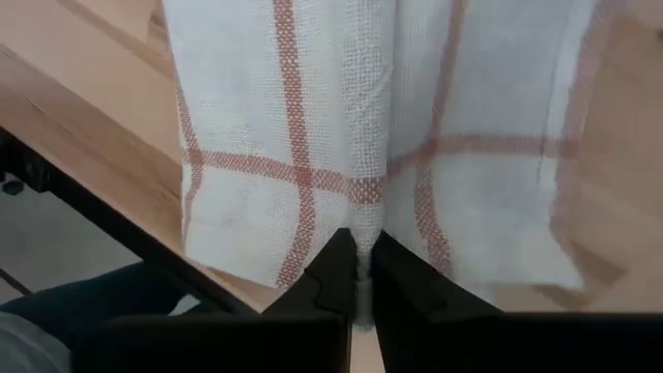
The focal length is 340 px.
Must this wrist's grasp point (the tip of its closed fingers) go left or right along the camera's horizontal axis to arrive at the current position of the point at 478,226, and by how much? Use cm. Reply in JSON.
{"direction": "right", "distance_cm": 4.5}

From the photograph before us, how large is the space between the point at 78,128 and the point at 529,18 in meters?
0.213

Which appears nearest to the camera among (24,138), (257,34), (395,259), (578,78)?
(395,259)

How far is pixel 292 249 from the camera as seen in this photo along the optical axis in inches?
5.84

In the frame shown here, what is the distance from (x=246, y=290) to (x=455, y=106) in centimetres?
13.6

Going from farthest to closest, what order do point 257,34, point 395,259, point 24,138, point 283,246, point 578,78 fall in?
point 24,138
point 283,246
point 257,34
point 578,78
point 395,259

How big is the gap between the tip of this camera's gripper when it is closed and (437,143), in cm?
4.8

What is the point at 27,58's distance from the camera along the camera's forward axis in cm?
17.6

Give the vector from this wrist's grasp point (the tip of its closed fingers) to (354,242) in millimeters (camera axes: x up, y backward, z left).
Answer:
(3, 16, 4)

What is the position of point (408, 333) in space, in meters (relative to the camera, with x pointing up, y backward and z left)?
(-0.028, -0.065, -0.015)

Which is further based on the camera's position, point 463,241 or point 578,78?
point 463,241

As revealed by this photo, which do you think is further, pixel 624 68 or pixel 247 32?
pixel 247 32

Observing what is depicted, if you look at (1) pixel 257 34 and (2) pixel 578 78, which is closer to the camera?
(2) pixel 578 78

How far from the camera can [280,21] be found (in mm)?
121

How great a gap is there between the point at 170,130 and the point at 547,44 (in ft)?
0.511

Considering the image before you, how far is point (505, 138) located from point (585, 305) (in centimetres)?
7.2

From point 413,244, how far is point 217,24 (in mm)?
115

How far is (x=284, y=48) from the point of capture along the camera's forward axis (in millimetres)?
124

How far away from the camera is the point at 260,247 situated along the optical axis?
0.155m

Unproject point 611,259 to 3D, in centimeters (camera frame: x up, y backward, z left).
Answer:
(-2.5, -11.9, -10.0)

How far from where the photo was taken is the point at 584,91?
0.106 m

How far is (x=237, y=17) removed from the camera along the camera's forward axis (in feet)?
0.420

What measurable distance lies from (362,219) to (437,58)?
0.201 feet

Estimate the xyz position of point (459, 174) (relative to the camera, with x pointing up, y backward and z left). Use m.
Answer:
(0.005, -0.125, -0.048)

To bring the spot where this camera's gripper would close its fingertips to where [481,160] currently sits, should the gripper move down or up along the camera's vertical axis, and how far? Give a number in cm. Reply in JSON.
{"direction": "up", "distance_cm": 2.9}

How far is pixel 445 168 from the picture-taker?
0.126 metres

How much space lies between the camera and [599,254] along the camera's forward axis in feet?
0.393
